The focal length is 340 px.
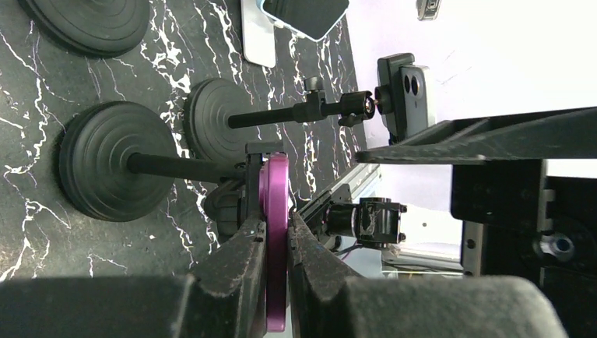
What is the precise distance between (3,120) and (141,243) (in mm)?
158

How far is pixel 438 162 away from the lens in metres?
0.16

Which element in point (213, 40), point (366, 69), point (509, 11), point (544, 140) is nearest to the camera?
point (544, 140)

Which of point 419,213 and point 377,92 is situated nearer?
point 377,92

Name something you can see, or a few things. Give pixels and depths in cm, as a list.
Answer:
- light blue phone [301, 8]: 43.5 cm

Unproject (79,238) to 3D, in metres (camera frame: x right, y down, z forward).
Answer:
(-0.193, 0.061, 0.284)

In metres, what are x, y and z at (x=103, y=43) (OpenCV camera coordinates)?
(-0.172, -0.111, 0.288)

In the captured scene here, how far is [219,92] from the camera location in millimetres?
405

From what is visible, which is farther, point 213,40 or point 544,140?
point 213,40

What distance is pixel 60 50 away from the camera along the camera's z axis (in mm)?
274

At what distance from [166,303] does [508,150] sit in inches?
6.36

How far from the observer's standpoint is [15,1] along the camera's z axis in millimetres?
249

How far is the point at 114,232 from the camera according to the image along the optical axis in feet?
1.01

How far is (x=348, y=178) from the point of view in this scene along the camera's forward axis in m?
0.74

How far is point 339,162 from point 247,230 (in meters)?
0.61

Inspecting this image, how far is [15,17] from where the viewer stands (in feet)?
0.82

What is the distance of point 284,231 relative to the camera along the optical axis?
0.12 meters

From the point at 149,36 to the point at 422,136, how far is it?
0.30 meters
